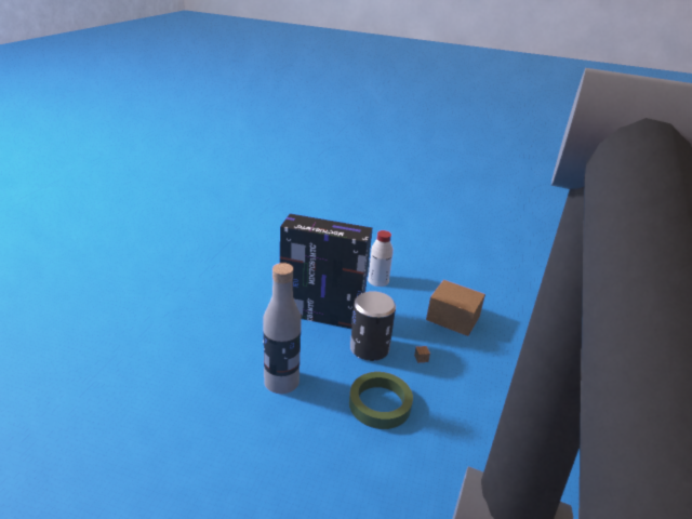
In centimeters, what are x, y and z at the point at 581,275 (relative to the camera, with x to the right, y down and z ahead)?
(18.7, 1.2, 41.7)

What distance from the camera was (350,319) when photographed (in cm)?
102.0

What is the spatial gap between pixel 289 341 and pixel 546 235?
2.963ft

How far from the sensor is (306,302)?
1023 mm

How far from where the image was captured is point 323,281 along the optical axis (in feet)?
3.245

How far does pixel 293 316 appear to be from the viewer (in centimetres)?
80.9

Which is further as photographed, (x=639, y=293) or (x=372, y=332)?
(x=372, y=332)

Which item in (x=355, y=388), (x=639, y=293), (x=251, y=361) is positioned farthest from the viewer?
(x=251, y=361)

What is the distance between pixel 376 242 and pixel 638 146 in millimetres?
787

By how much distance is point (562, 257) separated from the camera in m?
0.429

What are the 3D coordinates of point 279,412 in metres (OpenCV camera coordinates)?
(-0.107, 0.246, 0.844)

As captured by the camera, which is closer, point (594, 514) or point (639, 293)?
point (594, 514)

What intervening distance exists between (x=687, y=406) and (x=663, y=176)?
16.4 cm

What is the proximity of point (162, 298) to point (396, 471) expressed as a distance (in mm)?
589

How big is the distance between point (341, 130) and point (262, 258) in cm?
99.0

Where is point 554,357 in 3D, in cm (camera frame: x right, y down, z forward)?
(17.4, 8.2, 43.8)

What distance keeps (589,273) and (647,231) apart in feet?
0.123

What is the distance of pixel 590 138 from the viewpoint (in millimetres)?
383

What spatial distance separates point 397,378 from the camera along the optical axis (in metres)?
0.893

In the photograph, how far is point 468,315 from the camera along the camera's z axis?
1017 mm

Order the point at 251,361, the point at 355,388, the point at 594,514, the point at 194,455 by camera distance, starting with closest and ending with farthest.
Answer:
1. the point at 594,514
2. the point at 194,455
3. the point at 355,388
4. the point at 251,361

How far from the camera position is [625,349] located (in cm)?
24.8
